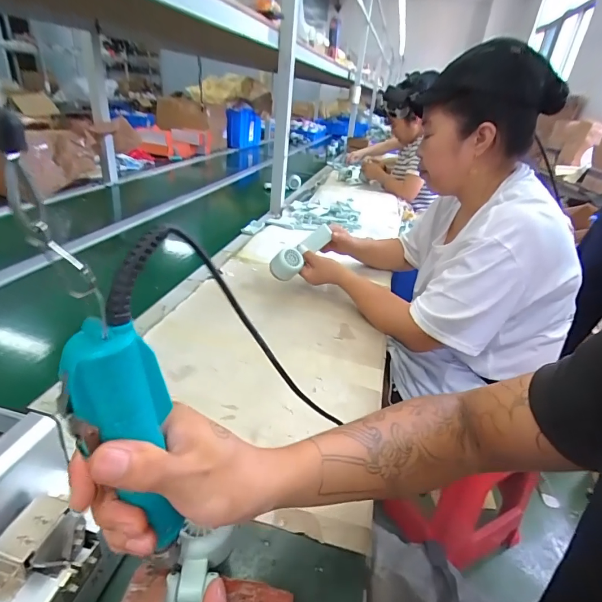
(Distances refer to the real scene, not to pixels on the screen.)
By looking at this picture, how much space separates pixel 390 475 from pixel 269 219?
1.057 m

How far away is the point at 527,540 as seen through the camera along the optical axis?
118.9 centimetres

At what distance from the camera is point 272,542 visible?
0.378 m

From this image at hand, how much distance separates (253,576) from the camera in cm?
35.1

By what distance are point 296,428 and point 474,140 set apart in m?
0.571

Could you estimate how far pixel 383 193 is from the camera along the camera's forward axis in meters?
1.831

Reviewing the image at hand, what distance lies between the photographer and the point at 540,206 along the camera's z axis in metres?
0.636

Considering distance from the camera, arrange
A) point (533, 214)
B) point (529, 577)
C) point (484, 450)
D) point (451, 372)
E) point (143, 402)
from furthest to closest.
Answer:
point (529, 577) > point (451, 372) > point (533, 214) > point (484, 450) > point (143, 402)

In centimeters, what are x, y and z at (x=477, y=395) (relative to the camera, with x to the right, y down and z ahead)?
(17.0, 9.1, 36.6)

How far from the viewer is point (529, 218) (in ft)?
2.064

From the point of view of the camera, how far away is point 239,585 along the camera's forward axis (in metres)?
0.310

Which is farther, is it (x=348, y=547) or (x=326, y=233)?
(x=326, y=233)

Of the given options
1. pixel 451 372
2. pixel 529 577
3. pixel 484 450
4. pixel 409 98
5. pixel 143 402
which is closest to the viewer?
pixel 143 402

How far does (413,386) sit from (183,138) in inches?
89.93

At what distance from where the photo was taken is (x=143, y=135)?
2.408 meters

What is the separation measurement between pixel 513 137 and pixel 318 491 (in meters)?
0.684

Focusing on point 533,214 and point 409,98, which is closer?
point 533,214

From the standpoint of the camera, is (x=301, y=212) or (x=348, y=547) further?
(x=301, y=212)

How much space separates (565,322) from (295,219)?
2.731 feet

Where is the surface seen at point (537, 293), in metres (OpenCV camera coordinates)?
(0.407, -0.012, 0.651)

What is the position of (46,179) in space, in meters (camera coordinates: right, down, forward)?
(-0.847, -0.403, 1.261)

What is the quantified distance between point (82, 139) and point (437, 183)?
1205mm

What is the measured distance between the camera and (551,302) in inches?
27.35
